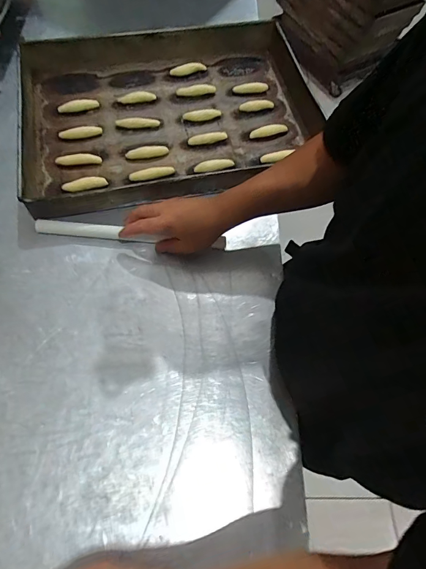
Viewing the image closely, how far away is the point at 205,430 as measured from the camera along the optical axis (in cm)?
45.2

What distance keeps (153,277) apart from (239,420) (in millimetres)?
226

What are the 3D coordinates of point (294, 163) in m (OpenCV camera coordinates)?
(0.103, -0.157, 0.452)

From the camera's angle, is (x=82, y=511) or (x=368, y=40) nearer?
(x=82, y=511)

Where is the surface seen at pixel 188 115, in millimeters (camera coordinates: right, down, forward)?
(-48, -314, 636)

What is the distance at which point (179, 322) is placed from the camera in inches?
19.46

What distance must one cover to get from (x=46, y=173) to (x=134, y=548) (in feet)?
1.757

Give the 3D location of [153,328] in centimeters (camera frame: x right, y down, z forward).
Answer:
(-8.4, 5.9, 49.0)

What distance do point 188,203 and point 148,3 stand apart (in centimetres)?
59.9

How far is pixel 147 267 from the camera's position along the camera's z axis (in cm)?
52.3

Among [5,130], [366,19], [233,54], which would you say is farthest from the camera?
[366,19]

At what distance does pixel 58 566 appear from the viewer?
1.245 feet

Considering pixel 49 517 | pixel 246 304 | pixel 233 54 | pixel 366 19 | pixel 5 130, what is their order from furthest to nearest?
pixel 366 19
pixel 233 54
pixel 5 130
pixel 246 304
pixel 49 517

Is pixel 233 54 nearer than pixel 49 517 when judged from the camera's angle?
No

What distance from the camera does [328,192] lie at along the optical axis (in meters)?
0.465

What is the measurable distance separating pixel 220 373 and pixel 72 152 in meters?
0.437

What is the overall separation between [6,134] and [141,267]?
0.378m

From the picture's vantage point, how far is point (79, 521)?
1.306ft

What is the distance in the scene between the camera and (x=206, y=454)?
0.443 meters

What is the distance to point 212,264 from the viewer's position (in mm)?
539

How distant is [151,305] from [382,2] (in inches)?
65.93

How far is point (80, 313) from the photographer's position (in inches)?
19.10

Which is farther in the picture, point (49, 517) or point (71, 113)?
point (71, 113)
